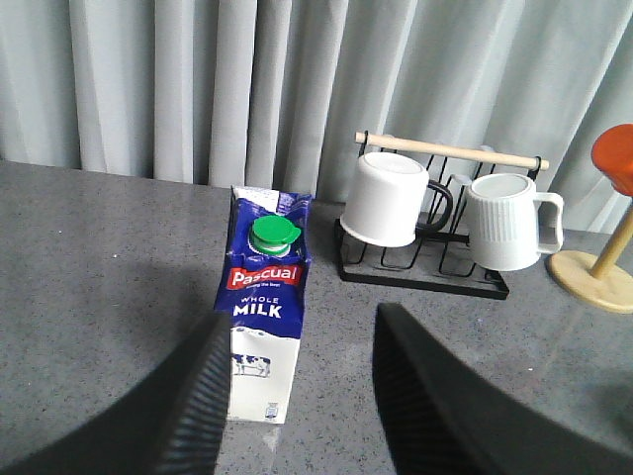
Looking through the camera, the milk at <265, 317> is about 37.7 cm away.
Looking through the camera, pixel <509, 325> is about 61.7 cm away.
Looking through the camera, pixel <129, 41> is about 66.8 cm away.
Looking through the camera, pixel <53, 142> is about 73.9 cm away.
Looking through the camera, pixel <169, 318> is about 52.2 cm away.
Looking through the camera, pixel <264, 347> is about 38.9 cm away.
